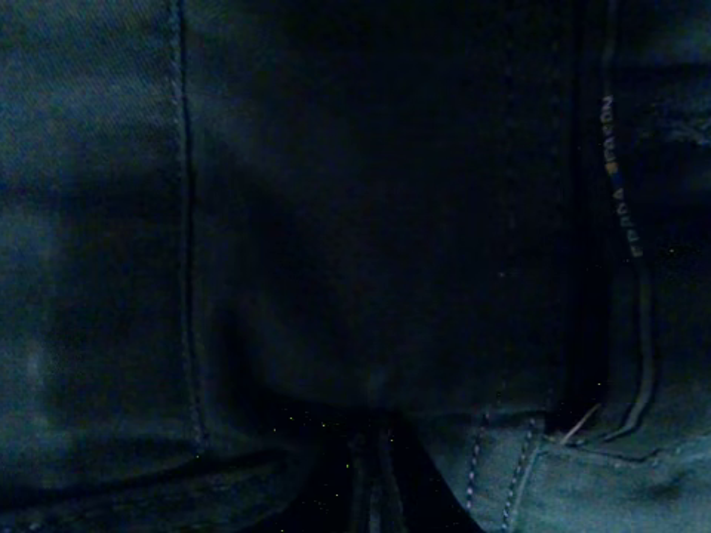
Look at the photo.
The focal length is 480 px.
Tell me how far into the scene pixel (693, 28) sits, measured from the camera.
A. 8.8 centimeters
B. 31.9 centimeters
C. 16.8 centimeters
A.
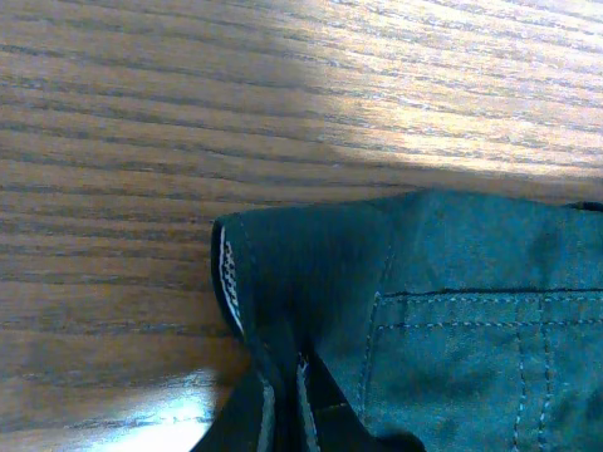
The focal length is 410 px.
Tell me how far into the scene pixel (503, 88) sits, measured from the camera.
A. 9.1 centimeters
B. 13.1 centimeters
B.
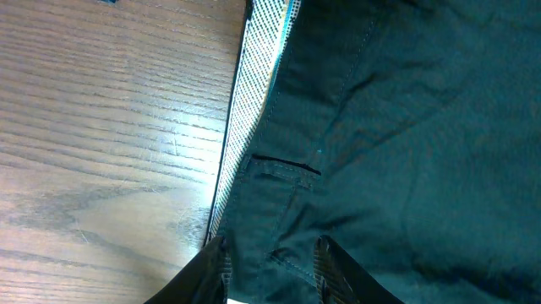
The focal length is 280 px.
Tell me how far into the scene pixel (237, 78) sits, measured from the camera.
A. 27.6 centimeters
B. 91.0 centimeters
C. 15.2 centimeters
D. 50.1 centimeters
C.
